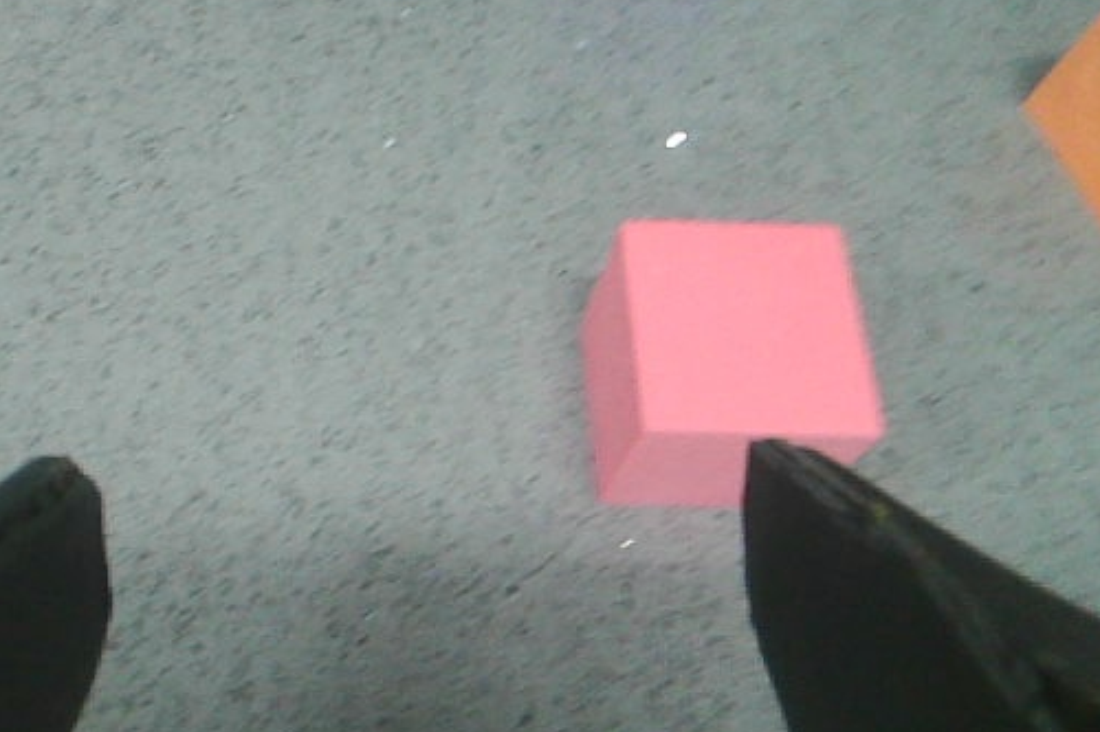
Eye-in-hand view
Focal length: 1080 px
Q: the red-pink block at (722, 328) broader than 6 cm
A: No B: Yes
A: B
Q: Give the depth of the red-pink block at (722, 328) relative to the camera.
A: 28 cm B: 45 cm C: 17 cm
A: A
